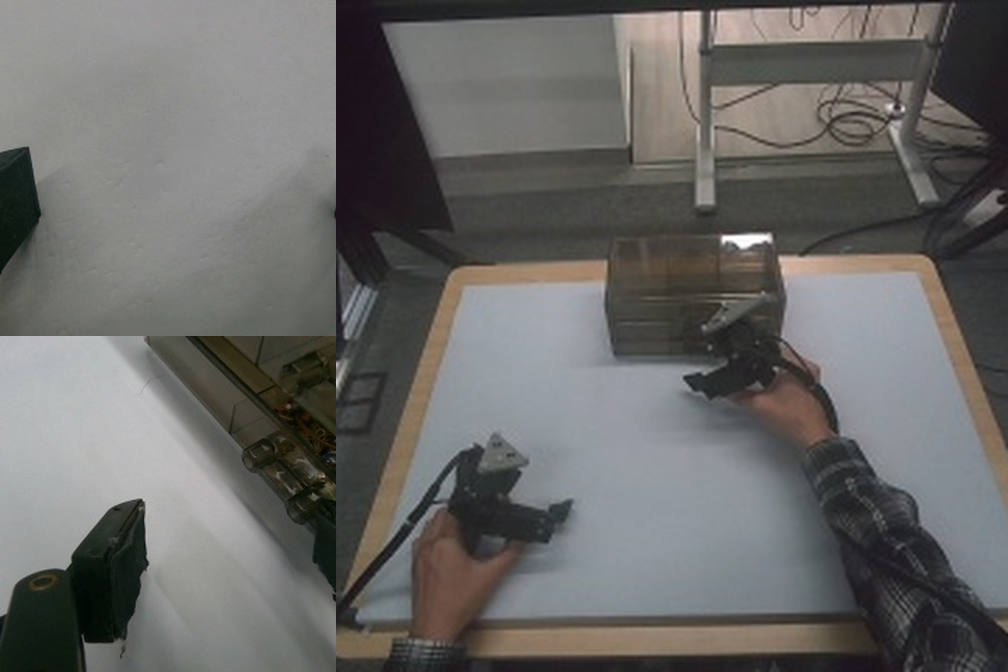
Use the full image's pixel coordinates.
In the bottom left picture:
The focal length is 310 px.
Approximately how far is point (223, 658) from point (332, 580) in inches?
1.83

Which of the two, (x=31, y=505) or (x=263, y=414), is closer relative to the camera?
(x=263, y=414)

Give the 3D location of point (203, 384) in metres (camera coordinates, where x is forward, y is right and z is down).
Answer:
(0.122, 0.015, -0.049)

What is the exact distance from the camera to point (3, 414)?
157mm

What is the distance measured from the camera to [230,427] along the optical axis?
0.118 metres

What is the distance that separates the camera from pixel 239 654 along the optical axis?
10.0 cm

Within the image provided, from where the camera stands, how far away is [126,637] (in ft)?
0.347

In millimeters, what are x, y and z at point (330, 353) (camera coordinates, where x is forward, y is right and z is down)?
(77, 44, -41)

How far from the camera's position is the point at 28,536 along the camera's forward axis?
5.00 inches

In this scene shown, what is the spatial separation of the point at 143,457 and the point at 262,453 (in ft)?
0.205

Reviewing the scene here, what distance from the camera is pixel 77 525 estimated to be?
0.418 ft

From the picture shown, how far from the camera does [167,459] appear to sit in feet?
0.453

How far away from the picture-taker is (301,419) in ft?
0.282

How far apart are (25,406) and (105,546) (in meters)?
0.119

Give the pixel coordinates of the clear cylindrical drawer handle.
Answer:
(280, 476)

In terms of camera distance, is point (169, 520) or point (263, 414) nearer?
point (263, 414)

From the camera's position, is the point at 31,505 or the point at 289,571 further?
the point at 31,505

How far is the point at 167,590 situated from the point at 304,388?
8.1cm
